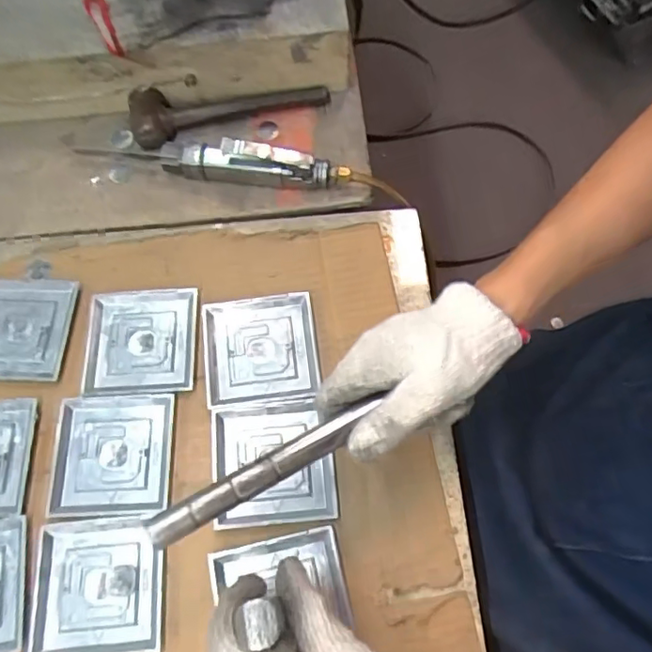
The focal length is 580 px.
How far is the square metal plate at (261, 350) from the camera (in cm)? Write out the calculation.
Edges: (204, 358), (317, 343)
Real size across the view ≈ 9.3 cm
Size in pixels = √((317 − 204)² + (358 − 343)²) = 114 px
Distance from the camera = focal length × real size / size in pixels = 580 × 9.3 / 114 = 47.3 cm
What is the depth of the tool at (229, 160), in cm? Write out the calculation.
Edges: (76, 146), (353, 177)
Real size across the view ≈ 25.7 cm
Size in pixels = √((353 − 76)² + (177 − 146)²) = 279 px
Distance from the camera = focal length × real size / size in pixels = 580 × 25.7 / 279 = 53.4 cm
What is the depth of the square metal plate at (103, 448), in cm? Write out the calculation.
Edges: (55, 455), (171, 455)
Real size across the view ≈ 9.0 cm
Size in pixels = 171 − 55 = 116 px
Distance from the camera = focal length × real size / size in pixels = 580 × 9.0 / 116 = 45.0 cm
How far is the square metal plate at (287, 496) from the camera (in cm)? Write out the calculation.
Edges: (274, 403), (274, 525)
Real size across the view ≈ 9.2 cm
Size in pixels = 525 − 403 = 122 px
Distance from the camera = focal length × real size / size in pixels = 580 × 9.2 / 122 = 43.7 cm
